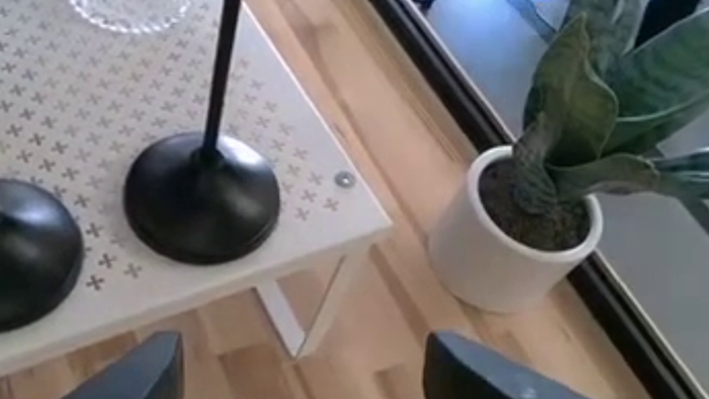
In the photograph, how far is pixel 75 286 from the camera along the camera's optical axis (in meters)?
0.250

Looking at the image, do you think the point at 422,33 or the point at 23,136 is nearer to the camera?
the point at 23,136

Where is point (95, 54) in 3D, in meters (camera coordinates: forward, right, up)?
(0.329, -0.132, 0.074)

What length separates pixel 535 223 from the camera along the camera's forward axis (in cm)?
46.3

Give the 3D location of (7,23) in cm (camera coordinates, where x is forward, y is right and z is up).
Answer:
(32.5, -17.8, 9.1)

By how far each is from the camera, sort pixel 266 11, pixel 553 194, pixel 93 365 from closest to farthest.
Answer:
pixel 93 365 → pixel 553 194 → pixel 266 11

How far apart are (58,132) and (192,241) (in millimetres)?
89

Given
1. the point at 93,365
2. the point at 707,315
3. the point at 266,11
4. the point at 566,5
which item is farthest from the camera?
the point at 566,5

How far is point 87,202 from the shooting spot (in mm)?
278

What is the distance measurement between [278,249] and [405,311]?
20.7 centimetres

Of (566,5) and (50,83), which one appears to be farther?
(566,5)

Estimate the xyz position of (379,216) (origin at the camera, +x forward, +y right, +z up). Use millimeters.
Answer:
(318, 10, -9)

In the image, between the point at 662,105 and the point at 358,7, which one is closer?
the point at 662,105

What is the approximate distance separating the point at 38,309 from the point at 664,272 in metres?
1.823

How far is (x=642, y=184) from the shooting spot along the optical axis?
379mm

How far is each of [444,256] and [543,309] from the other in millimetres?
87

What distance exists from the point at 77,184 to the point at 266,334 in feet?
0.628

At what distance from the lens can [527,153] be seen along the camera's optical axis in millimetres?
422

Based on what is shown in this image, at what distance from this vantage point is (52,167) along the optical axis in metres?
0.282

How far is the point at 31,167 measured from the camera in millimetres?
279

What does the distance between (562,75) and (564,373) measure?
0.751 feet

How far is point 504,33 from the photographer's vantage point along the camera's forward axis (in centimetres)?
236.6

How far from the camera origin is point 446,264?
490 millimetres
